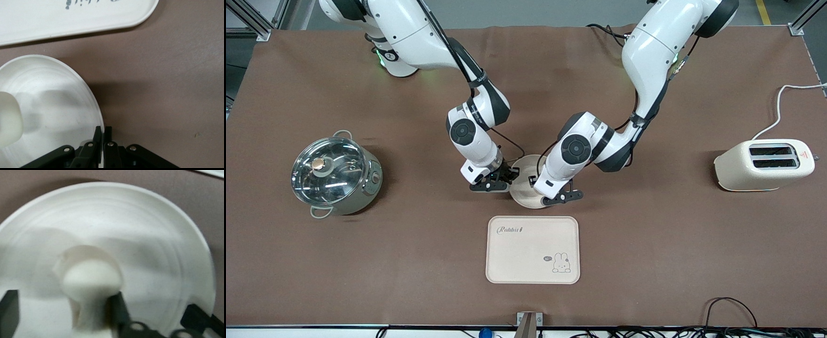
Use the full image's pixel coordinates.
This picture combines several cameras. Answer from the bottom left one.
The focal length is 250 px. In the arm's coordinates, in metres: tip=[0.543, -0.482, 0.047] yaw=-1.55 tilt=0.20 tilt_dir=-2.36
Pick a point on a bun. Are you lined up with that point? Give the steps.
Bun: pixel (89, 285)
Going straight down, the gripper lands at: (58, 280)
Offset right in the picture ≈ 0.015 m
Offset up in the picture ≈ 0.025 m
Picture right, in the arm's axes = (cos(yaw), sin(yaw)) = (cos(-1.55), sin(-1.55)) = (0.021, -1.000)
Picture up, in the arm's axes = (-sin(yaw), cos(yaw)) = (1.000, 0.021)
Move = offset right · picture right + offset up · picture up = 0.015 · (0.021, -1.000) + 0.025 · (1.000, 0.021) = (0.025, -0.014) m
Target = tip + move = (0.543, -0.482) + (0.025, -0.014) = (0.568, -0.496) m
Length of the move = √(0.025² + (-0.014)²) = 0.029 m
Lined up (within 0.02 m)? 0.029 ≥ 0.02, so no
